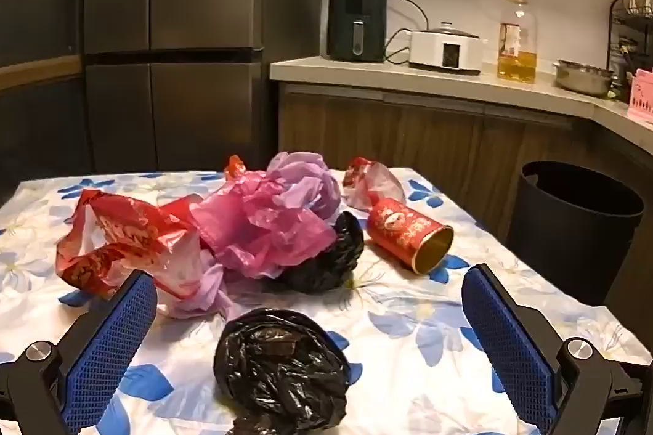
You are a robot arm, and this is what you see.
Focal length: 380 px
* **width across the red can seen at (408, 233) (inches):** 2.1
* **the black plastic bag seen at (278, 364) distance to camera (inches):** 8.6
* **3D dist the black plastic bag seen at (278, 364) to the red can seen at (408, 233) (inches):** 8.0
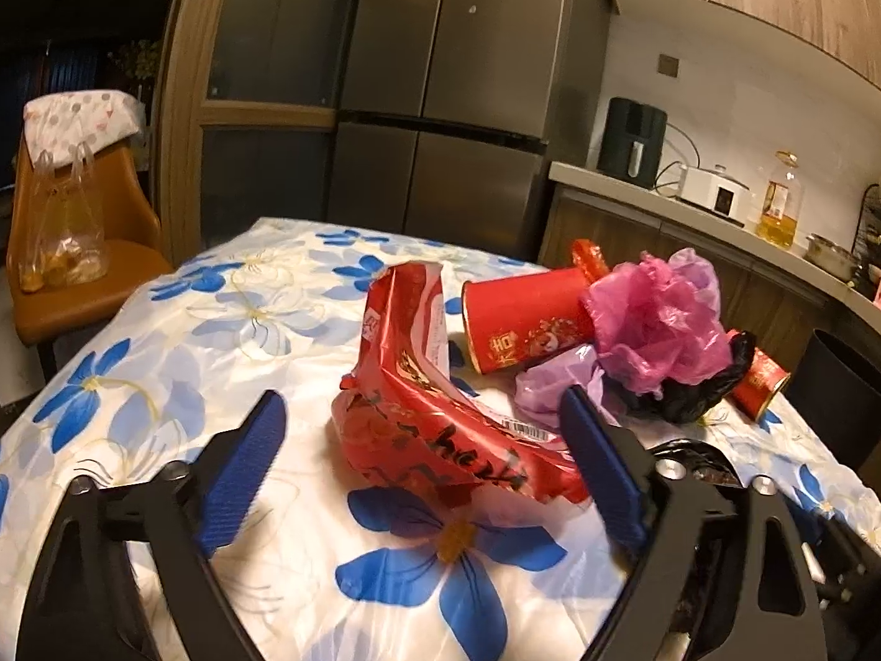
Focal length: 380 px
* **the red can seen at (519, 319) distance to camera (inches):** 9.3
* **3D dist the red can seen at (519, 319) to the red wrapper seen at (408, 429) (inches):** 5.3
